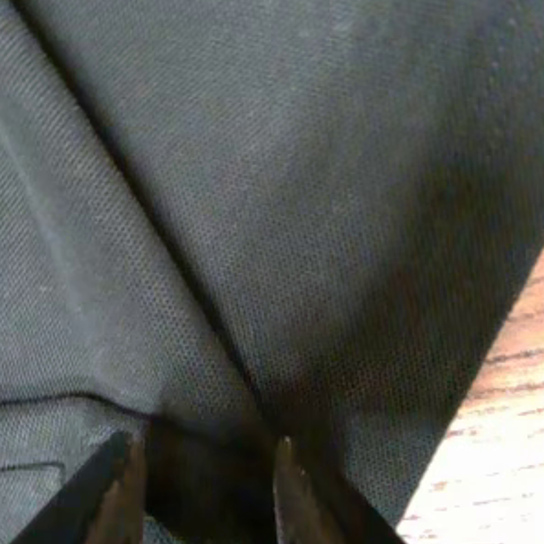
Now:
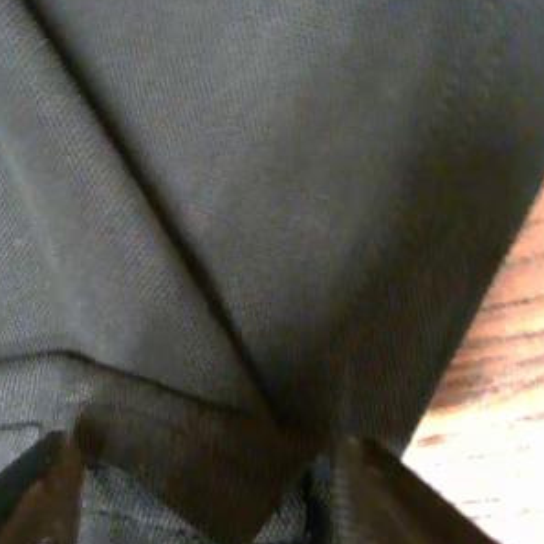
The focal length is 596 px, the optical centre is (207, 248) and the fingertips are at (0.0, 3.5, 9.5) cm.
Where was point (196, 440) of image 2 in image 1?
[216, 483]
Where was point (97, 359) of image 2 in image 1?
[118, 403]
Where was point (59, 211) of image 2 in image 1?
[87, 263]
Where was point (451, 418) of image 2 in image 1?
[457, 465]
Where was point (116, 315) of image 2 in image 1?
[138, 362]
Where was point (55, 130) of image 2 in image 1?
[86, 190]
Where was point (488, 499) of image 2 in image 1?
out of view
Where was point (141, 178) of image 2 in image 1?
[164, 233]
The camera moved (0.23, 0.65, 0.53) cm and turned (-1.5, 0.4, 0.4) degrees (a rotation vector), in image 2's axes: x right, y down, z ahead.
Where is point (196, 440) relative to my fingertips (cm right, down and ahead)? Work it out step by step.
Match in image 1: (216, 483)
Lens distortion: small
With the camera's turn undone = (216, 483) rotated by (1.5, -0.4, -0.4) degrees = (213, 465)
Parallax in y = 465 - 440 = 25 px
Pixels from centre = 465 - 248 = 217 px
Depth = (focal length × move down - pixels from centre × move ahead) / parallax = (596 × 0.65 - 217 × 0.53) / 25 = (387.4 - 115.01) / 25 = 272.39 / 25 = 10.9 cm
Right of the camera = (x - centre x) × depth / focal length = (196 - 207) × 10.9 / 596 = -0.2 cm
Down from the camera = (y - centre y) × depth / focal length = (440 - 248) × 10.9 / 596 = 3.5 cm
From the fingertips = (right, down, depth) - fingertips = (-0.2, 3.5, 10.9) - (0.0, 3.5, 9.5) = (-0.2, 0.0, 1.4) cm
Between the fingers? maybe
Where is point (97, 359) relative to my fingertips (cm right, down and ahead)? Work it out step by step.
Match in image 1: (118, 403)
Lens distortion: small
With the camera's turn undone = (118, 403) rotated by (1.5, -0.4, -0.4) degrees = (115, 387)
Parallax in y = 387 - 359 = 28 px
Pixels from centre = 387 - 248 = 139 px
Depth = (focal length × move down - pixels from centre × move ahead) / parallax = (596 × 0.65 - 139 × 0.53) / 28 = (387.4 - 73.67) / 28 = 313.73 / 28 = 11.2 cm
Right of the camera = (x - centre x) × depth / focal length = (97 - 207) × 11.2 / 596 = -2.1 cm
Down from the camera = (y - centre y) × depth / focal length = (359 - 248) × 11.2 / 596 = 2.1 cm
From the fingertips = (right, down, depth) - fingertips = (-2.1, 2.1, 11.2) - (0.0, 3.5, 9.5) = (-2.1, -1.4, 1.7) cm
Between the fingers? no
